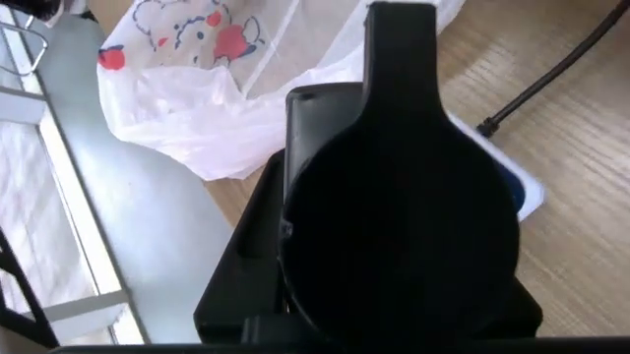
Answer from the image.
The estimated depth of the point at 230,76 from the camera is 0.299 metres.
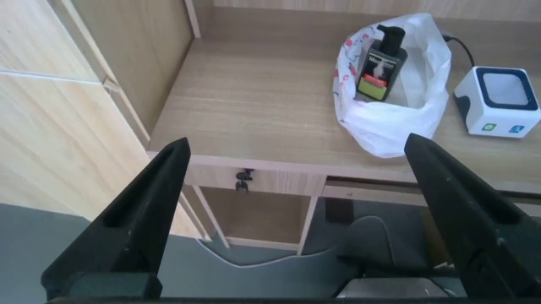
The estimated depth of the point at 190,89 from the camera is 0.546 metres.
